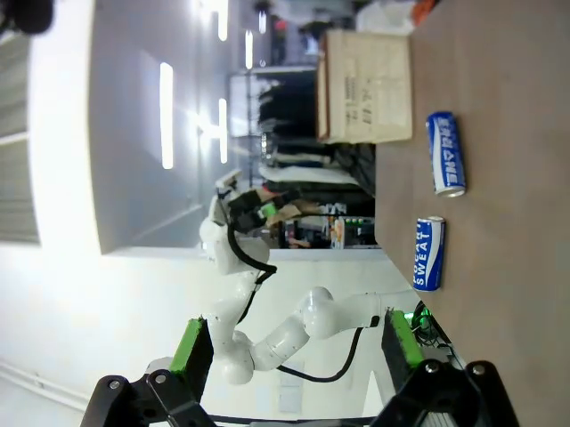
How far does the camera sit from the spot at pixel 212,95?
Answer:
about 371 cm
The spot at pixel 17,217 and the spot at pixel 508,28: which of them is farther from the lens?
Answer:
the spot at pixel 17,217
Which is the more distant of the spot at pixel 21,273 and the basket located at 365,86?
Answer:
the spot at pixel 21,273
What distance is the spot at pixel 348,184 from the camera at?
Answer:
about 189 cm
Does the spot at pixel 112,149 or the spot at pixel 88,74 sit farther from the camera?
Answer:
the spot at pixel 112,149
